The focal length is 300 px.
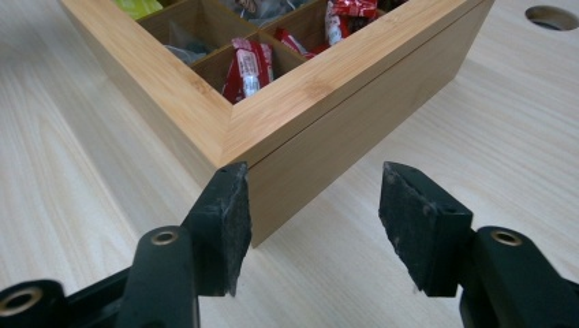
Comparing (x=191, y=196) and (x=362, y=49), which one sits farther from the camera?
(x=191, y=196)

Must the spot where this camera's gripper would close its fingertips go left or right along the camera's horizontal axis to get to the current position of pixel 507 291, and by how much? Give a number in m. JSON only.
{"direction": "right", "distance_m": 0.028}

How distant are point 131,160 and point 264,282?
0.138 metres

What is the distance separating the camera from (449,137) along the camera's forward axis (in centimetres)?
22.5

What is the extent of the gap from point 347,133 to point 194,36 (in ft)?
0.472

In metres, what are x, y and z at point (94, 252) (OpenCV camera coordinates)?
(-0.121, 0.055, 0.184)

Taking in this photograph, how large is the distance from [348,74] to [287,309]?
0.414 ft

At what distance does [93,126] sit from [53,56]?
129 millimetres

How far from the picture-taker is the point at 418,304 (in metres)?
0.160

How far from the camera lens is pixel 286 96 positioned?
131 mm

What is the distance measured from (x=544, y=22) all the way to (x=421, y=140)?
0.795ft

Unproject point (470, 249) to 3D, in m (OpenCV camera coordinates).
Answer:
(0.041, 0.019, 0.066)

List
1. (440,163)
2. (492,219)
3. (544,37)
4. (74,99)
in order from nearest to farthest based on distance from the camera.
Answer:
(492,219), (440,163), (74,99), (544,37)

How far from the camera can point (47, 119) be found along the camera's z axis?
0.254 m

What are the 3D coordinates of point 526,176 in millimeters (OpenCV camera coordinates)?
(163, 9, 202)

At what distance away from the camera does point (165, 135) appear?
19.0cm

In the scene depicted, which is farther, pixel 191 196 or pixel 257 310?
pixel 191 196

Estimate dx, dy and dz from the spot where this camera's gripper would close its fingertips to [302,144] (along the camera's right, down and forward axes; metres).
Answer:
(-0.002, -0.016, 0.030)

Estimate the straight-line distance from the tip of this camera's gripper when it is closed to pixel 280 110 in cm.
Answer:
3.5

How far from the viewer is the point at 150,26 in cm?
20.5

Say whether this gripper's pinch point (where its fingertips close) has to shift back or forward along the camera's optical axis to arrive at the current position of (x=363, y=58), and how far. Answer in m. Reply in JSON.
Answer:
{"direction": "forward", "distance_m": 0.033}

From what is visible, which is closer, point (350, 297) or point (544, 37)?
point (350, 297)

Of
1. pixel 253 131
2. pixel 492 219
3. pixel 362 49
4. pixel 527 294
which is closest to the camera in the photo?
pixel 527 294

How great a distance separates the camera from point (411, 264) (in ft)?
0.256

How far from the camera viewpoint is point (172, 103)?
13.2 centimetres

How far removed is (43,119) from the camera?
254 millimetres

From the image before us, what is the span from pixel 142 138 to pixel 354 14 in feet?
0.596
